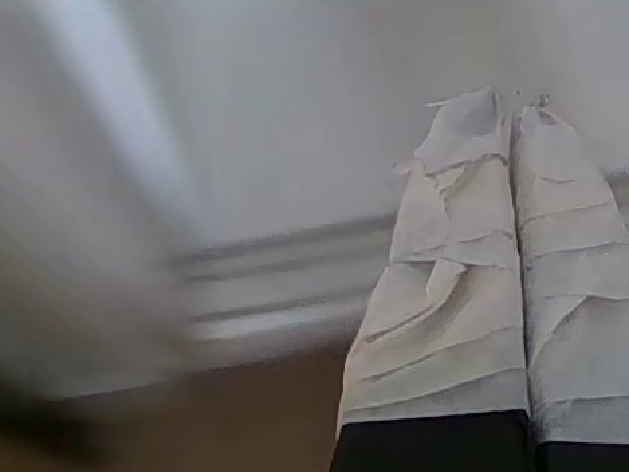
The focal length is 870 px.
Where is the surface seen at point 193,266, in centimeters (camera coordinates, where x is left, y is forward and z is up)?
(11.4, 87.5, -2.8)

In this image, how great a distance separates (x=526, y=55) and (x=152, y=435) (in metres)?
0.560

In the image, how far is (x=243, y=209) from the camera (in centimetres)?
89.8

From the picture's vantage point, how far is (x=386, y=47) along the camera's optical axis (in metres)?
0.952

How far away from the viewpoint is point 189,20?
968mm

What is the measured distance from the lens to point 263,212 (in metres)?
0.897

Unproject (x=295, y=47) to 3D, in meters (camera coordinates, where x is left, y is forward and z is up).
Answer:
(0.019, 0.955, 0.208)

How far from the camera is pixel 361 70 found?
37.19 inches

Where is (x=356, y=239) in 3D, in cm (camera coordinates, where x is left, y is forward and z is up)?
(-4.5, 88.7, -0.2)

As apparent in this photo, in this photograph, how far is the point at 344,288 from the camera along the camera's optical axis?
0.868 metres

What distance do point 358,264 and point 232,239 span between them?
128mm

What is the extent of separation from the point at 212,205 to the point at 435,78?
0.273 meters

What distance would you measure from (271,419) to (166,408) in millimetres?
105

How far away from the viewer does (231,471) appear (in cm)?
88.2

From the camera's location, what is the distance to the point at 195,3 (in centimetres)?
97.2

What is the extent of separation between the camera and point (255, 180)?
35.73 inches
